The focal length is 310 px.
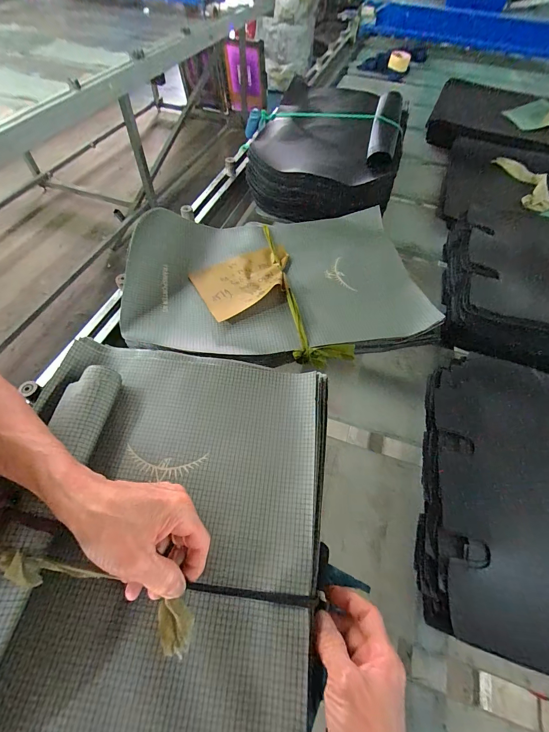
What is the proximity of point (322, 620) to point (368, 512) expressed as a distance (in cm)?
14.9

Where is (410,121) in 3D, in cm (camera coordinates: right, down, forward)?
(40.4, -72.5, 91.9)

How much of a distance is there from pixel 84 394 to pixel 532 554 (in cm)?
52.2

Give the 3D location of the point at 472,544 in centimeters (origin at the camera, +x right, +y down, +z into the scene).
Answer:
(22.4, 20.2, 35.0)

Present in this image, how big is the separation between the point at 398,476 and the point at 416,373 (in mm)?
194

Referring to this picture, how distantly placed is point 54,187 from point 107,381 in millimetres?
2135

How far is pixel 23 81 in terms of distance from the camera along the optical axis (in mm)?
1081

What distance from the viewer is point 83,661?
250 millimetres

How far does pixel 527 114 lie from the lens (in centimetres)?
89.3

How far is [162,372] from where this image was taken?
1.275 ft

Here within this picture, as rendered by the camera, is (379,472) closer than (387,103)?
Yes

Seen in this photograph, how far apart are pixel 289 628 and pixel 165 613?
10.4 centimetres

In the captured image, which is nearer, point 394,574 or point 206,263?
point 394,574

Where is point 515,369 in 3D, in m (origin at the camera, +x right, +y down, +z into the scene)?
(0.352, 0.005, 0.452)

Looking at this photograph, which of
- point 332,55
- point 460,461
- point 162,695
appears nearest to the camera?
point 162,695

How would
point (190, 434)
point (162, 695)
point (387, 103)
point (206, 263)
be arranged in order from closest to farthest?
1. point (162, 695)
2. point (190, 434)
3. point (206, 263)
4. point (387, 103)

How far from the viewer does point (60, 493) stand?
0.779 ft

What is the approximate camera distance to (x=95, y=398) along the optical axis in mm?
344

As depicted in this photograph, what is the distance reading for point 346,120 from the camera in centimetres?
73.6

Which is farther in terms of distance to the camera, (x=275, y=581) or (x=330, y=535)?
(x=330, y=535)

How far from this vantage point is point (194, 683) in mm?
247

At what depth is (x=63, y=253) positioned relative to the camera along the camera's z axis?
1.56 meters

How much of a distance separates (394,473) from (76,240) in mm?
1899
